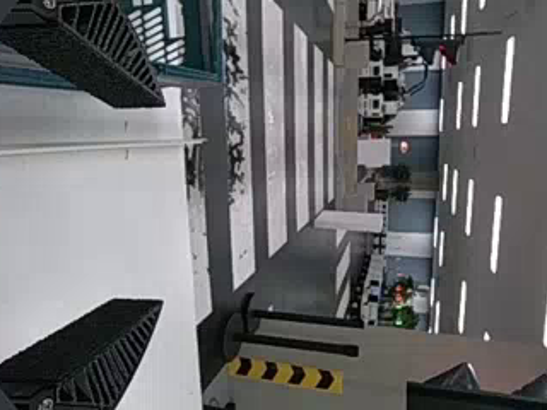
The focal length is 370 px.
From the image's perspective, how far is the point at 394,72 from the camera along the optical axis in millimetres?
9099

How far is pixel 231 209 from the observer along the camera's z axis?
257.5 centimetres

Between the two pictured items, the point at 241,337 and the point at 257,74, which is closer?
the point at 241,337

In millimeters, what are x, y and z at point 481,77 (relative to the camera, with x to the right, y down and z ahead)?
(4192, -2576, 7176)

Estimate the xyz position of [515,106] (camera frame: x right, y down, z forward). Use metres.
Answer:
(3.471, -1.414, 5.070)

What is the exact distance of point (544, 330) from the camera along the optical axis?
3.760 meters

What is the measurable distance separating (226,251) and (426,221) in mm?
12240

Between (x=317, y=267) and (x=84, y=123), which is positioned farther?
(x=317, y=267)

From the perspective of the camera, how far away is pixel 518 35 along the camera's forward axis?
197.14 inches

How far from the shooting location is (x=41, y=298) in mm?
407

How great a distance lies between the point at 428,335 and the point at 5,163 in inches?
121.28

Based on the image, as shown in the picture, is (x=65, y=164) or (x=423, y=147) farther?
(x=423, y=147)

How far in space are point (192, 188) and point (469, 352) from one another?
2264mm

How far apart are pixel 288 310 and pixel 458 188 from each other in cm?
729.7

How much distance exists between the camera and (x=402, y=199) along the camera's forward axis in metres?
13.460

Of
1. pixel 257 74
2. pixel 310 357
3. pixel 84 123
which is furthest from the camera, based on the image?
pixel 257 74

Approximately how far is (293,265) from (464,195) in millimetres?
6372

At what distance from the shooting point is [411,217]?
44.033 ft

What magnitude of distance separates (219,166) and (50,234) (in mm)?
2000

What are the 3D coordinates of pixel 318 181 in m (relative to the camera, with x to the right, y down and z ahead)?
(0.648, -0.327, 5.219)

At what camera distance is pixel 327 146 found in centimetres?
576.9

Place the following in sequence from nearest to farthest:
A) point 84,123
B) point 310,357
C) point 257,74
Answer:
point 84,123 → point 310,357 → point 257,74

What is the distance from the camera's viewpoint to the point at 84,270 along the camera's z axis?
18.02 inches
